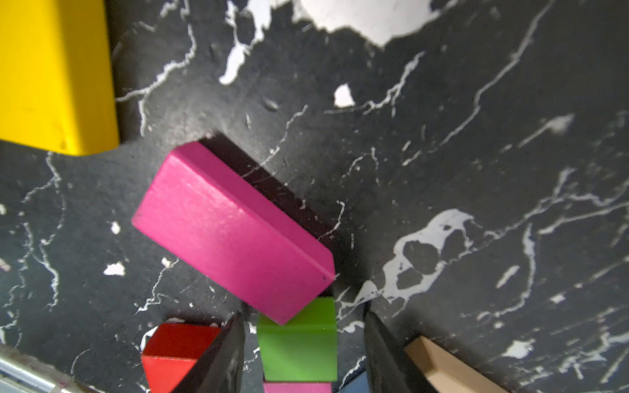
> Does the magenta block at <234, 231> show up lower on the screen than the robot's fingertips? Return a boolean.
false
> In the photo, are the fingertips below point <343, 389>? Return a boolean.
false
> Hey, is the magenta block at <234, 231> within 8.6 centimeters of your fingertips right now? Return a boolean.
true
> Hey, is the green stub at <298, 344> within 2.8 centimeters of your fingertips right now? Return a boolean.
true
